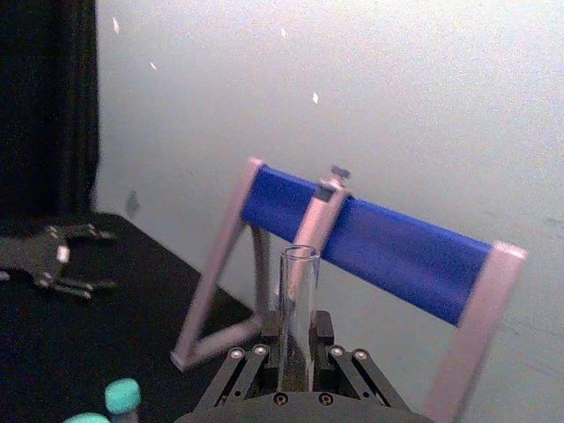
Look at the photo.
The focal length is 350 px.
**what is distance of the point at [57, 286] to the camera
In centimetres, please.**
36.4 cm.

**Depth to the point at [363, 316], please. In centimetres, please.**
46.2 cm.

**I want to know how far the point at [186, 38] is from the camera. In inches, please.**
25.4 in.

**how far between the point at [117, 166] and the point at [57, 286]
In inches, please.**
22.9 in.

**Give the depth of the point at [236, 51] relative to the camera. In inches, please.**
22.2 in.

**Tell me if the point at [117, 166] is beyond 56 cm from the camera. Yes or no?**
Yes.

